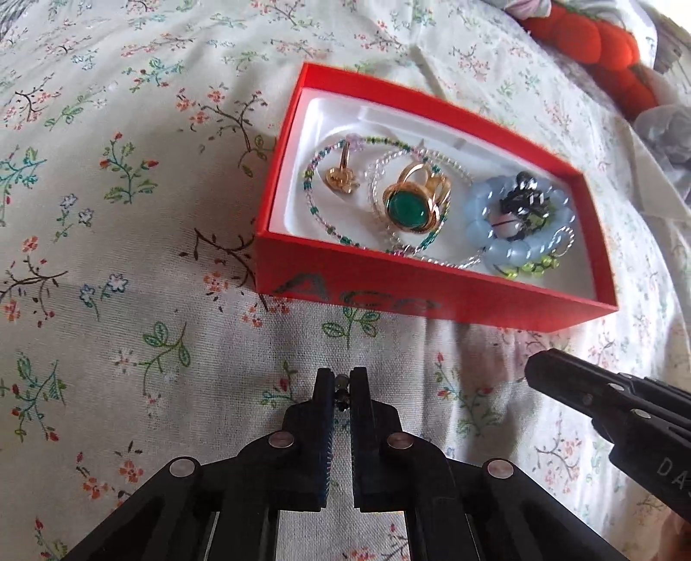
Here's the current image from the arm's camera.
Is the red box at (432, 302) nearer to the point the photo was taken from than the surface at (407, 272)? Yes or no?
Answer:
No
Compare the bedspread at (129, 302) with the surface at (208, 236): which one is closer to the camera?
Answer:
The bedspread at (129, 302)
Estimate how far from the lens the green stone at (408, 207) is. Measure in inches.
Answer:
About 4.4 inches
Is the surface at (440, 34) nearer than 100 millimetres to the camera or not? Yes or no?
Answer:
No
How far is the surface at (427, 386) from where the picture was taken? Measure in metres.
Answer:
About 0.147 metres
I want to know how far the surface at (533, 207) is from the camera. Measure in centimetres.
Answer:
About 13.2 centimetres
